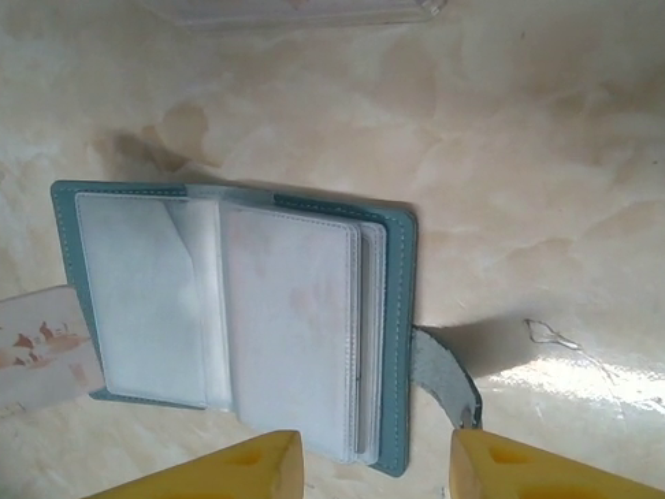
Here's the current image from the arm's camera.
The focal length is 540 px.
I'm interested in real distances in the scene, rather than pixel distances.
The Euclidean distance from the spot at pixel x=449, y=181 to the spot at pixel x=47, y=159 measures 9in.
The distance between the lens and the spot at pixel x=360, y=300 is 7in.
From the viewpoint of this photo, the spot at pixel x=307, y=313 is 8in away.
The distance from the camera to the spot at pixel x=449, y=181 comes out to 7in.
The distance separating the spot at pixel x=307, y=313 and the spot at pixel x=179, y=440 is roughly 5in.
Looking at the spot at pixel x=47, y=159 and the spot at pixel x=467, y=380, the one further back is the spot at pixel x=47, y=159.
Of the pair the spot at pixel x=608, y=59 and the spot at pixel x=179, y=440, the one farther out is the spot at pixel x=179, y=440.
